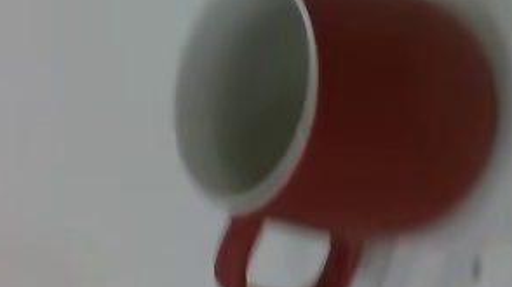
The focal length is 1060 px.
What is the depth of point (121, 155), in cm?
55.6
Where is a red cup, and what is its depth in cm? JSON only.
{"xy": [335, 100], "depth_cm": 31.9}
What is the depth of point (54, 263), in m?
0.589
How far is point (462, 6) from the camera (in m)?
0.401
